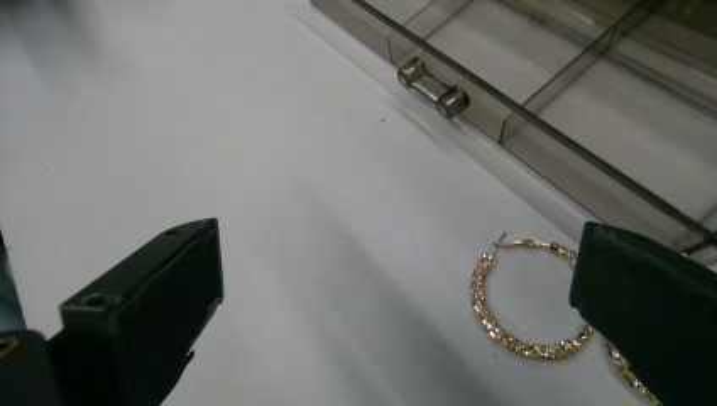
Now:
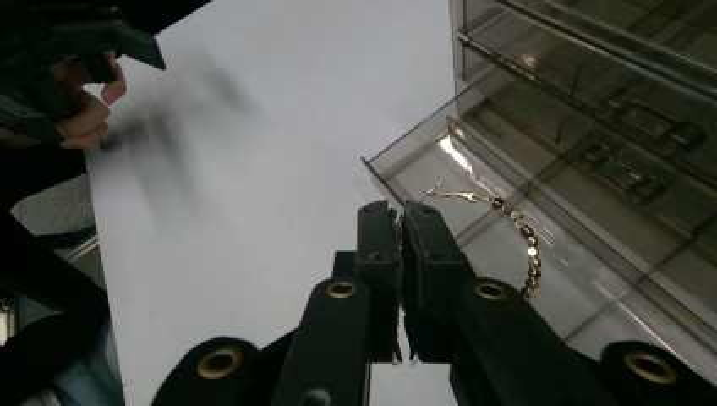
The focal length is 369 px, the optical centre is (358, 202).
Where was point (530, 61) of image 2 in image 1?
out of view
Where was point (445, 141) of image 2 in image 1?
out of view
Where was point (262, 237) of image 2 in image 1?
[182, 75]
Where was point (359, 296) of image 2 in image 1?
on the gripper
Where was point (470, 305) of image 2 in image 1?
on the gripper
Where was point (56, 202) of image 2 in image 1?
out of view
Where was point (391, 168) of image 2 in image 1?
out of view
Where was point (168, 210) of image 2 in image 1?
[63, 68]
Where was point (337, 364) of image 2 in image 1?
on the gripper
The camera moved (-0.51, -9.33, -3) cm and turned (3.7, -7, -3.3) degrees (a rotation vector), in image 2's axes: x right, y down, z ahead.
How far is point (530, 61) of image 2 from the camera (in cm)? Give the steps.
In image 1: out of view, so can't triangulate
Depth ≈ 17.7 cm
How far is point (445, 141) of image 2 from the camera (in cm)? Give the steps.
In image 1: out of view, so can't triangulate
Depth ≈ 26.4 cm
